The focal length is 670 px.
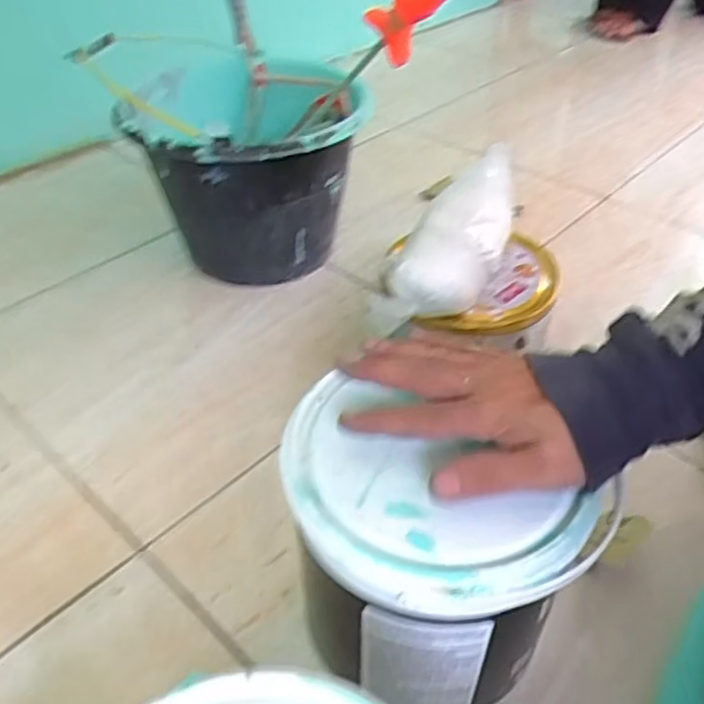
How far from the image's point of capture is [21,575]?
0.541 meters

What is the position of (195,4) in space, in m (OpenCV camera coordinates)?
(-0.236, -0.524, 1.011)

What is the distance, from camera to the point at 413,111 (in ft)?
4.131

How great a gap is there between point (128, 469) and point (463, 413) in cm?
37.0

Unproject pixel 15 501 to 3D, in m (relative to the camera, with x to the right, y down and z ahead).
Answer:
(-0.294, 0.131, 0.585)

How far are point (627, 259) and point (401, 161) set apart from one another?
1.305 feet

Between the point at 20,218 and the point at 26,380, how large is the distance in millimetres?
419

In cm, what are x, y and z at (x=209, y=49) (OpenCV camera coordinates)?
(-18.4, -38.9, 86.3)

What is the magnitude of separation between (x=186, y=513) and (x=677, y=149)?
104.4 centimetres

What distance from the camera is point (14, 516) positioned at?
1.890ft

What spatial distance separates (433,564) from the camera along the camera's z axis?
330 mm

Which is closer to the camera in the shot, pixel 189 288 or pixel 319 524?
pixel 319 524

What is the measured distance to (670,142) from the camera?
46.80 inches

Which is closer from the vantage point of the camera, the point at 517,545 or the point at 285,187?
the point at 517,545

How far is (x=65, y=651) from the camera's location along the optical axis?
0.492 m

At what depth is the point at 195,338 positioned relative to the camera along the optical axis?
75.4cm

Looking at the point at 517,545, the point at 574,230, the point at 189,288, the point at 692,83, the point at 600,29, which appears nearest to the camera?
the point at 517,545

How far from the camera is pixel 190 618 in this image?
0.502 meters

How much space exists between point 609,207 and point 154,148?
25.45 inches

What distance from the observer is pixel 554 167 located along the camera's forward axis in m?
1.090

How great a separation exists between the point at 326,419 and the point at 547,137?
0.974 m

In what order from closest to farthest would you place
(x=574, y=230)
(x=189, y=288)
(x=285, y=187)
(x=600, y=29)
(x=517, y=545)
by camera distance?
(x=517, y=545), (x=285, y=187), (x=189, y=288), (x=574, y=230), (x=600, y=29)

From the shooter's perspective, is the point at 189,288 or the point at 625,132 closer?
the point at 189,288
